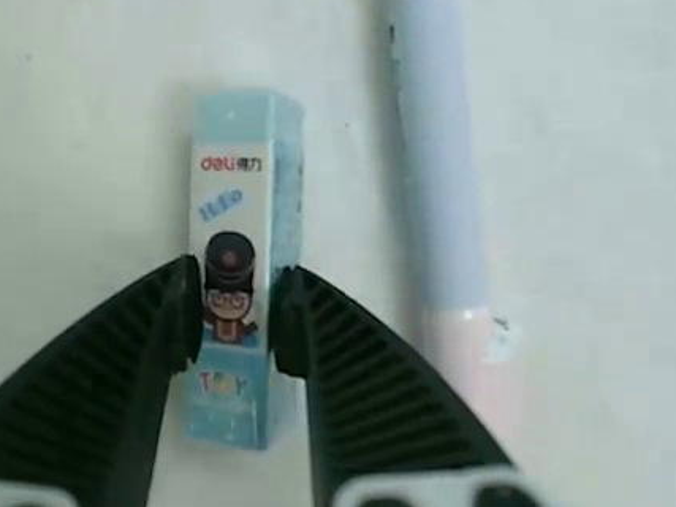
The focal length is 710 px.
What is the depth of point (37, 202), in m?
0.159
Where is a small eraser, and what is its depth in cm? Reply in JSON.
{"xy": [249, 130], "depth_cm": 13.7}
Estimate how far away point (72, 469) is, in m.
0.083
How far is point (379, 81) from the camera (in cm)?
15.3
